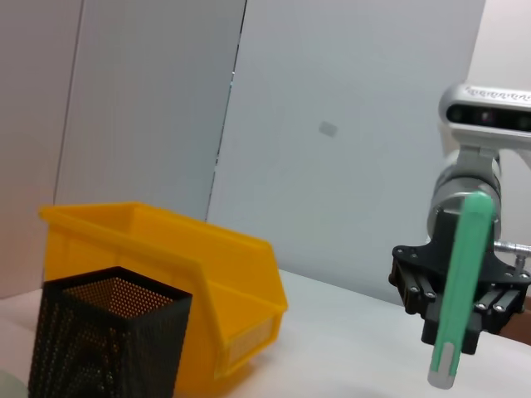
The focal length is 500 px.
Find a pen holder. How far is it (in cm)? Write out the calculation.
Pixel: (109, 340)
Endpoints: (36, 332), (186, 332)
Span in the image = 186 - 36 = 150 px
Physical span: about 9.9 cm
Distance from the camera = focal length * physical span / span in the image = 500 * 9.9 / 150 = 33.0 cm
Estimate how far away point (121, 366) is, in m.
0.307
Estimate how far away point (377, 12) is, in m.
0.868
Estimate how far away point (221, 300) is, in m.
0.554
